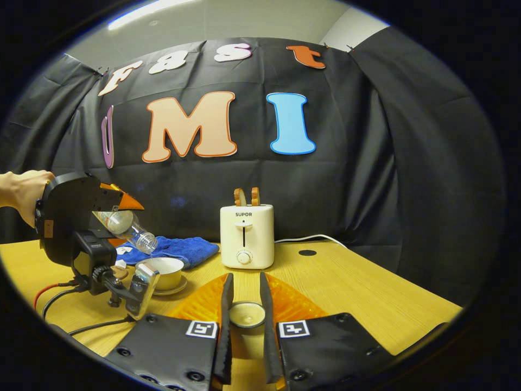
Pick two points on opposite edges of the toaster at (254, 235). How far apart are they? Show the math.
Actual size ≈ 12.7 cm
Opposite edges: (220, 235), (274, 235)
Apparent size = 274 − 220 = 54 px
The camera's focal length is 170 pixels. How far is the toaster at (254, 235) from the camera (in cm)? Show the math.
Distance from the camera = focal length × actual size / apparent size = 170 × 12.7 / 54 = 40.0 cm
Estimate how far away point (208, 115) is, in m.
0.575
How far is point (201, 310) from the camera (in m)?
0.079
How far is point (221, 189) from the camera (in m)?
0.612
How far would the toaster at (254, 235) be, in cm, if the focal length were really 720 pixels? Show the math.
Distance from the camera = focal length × actual size / apparent size = 720 × 12.7 / 54 = 169.3 cm
